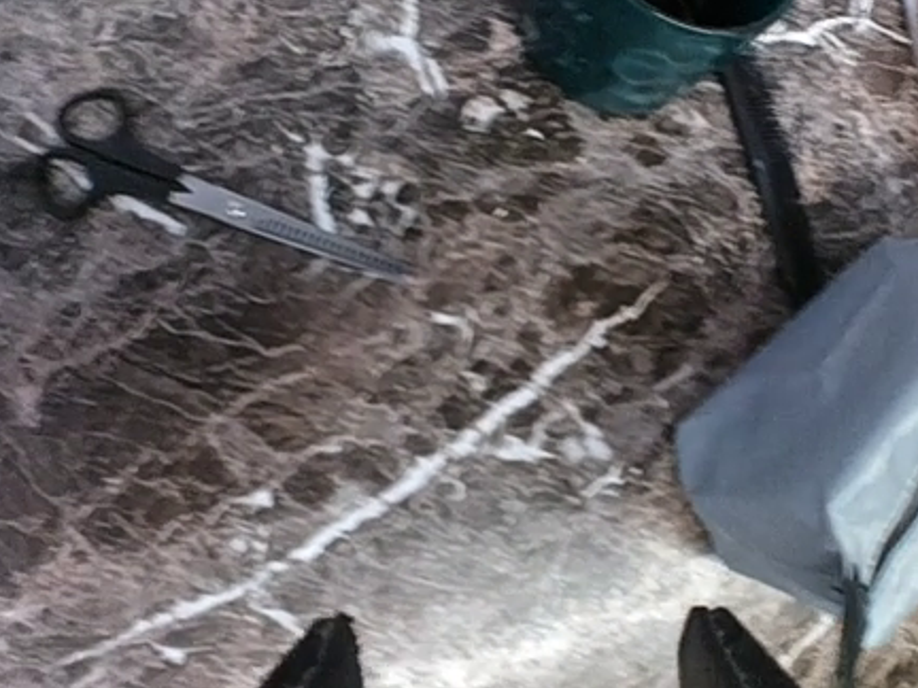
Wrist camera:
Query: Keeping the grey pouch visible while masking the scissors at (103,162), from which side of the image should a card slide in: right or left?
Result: left
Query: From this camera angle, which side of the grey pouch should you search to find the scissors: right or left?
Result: left
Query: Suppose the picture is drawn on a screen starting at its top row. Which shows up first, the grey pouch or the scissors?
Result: the scissors
